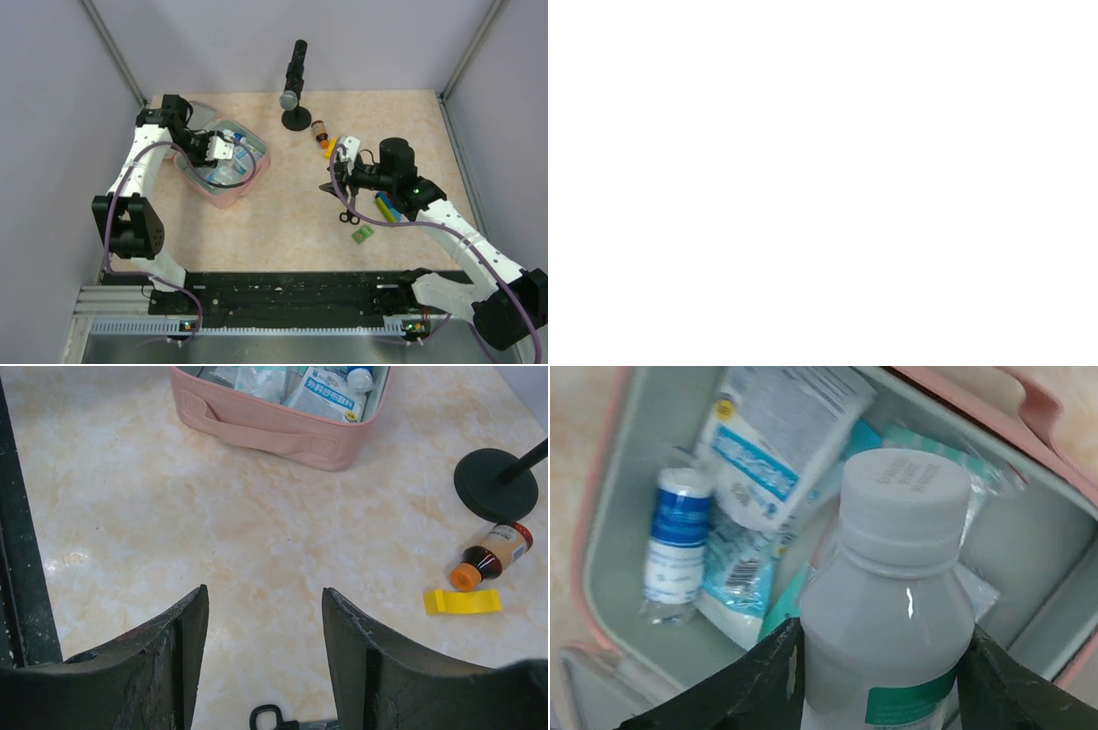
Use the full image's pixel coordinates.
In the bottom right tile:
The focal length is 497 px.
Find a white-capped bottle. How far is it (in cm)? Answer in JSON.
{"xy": [891, 595], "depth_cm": 11.1}
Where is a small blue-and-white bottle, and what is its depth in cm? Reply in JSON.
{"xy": [675, 543], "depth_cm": 29.1}
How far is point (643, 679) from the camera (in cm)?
30.3
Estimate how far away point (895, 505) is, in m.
0.10
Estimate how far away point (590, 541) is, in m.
0.29
